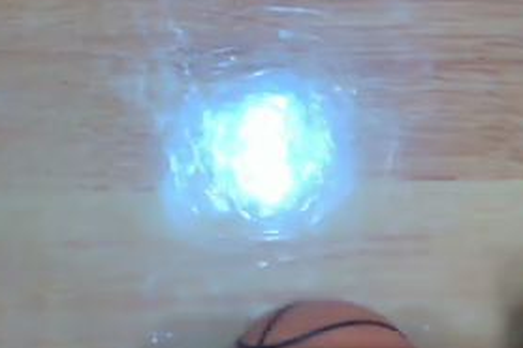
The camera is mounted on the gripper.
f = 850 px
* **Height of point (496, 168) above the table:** 0.0 inches.
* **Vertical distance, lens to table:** 10.7 inches.
